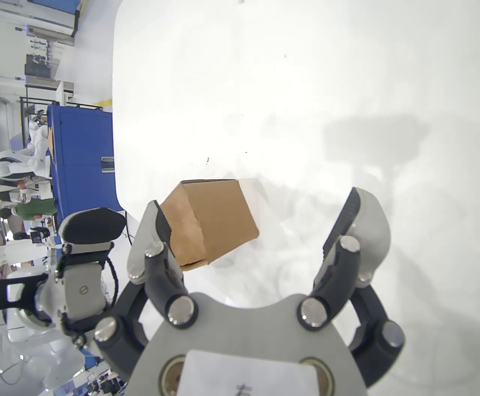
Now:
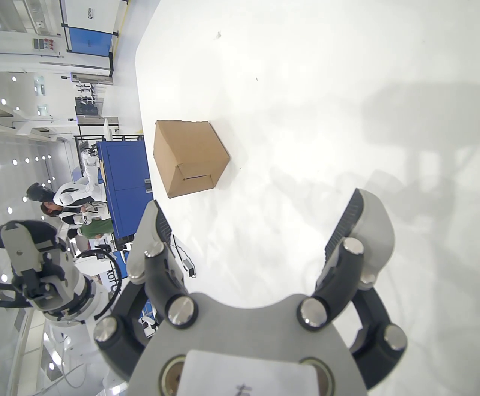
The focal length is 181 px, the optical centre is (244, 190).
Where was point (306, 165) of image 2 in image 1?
[330, 154]
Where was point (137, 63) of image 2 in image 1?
[118, 18]
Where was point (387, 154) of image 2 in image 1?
[423, 150]
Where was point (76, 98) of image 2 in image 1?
[28, 55]
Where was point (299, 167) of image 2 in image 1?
[320, 155]
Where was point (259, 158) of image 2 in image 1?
[271, 141]
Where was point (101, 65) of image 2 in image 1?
[64, 23]
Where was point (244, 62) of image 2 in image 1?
[268, 32]
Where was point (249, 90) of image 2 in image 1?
[270, 64]
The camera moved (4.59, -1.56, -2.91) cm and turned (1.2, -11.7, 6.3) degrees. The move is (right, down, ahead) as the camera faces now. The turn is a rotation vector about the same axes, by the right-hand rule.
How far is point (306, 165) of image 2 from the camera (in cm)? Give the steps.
Same point in image 1: (330, 154)
Lens distortion: small
Without the rotation = (330, 154) rotated by (-1.2, 11.7, -6.3) degrees = (375, 141)
Shift in x = 375 - 306 = 69 px
Pixels from centre = 375 - 244 = 131 px
Depth = (focal length · move right - pixels from centre · move ahead) / shift = (181 · 4.59 - 131 · (-2.91)) / 69 = (830.79 - (-381.21)) / 69 = 1212 / 69 = 17.6 cm
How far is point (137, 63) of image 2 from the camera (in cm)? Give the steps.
Same point in image 1: (118, 18)
Lens distortion: too large to triangulate
Estimated depth ≈ 56.1 cm
